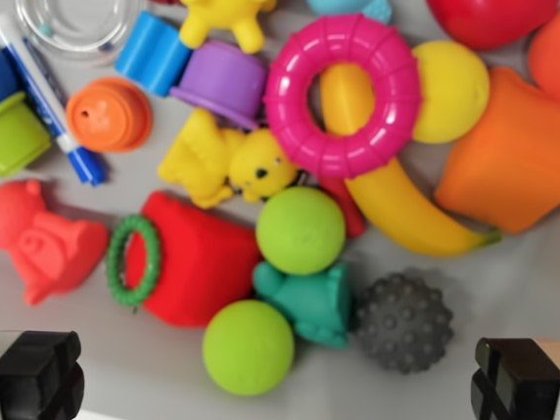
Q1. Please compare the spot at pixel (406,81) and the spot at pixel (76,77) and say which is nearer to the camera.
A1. spot at pixel (406,81)

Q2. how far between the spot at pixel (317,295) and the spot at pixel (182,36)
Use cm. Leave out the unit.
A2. 17.3

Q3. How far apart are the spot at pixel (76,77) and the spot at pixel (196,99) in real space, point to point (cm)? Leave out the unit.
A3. 9.8

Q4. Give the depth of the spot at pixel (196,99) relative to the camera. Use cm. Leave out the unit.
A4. 30.0

